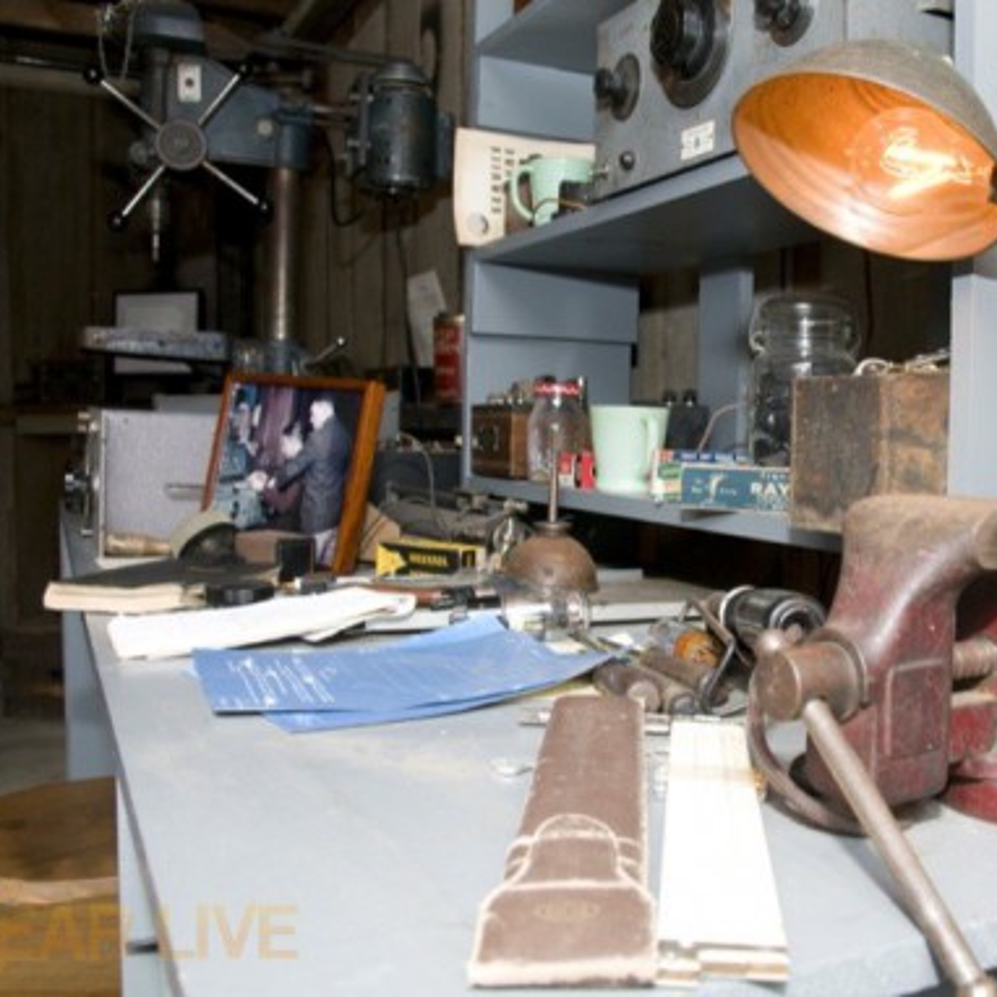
distance between the framed photograph seen at (296, 458) and the desk lamp seen at (959, 204) ... 86.3 cm
physical length of the blue blueprint paper seen at (387, 679) ... 25.3 cm
nearer to lens (the wooden ruler / the desk lamp seen at (959, 204)) ... the wooden ruler
the framed photograph observed depth ... 155.7 cm
the blue blueprint paper seen at (387, 679) observed depth ... 97.6 cm
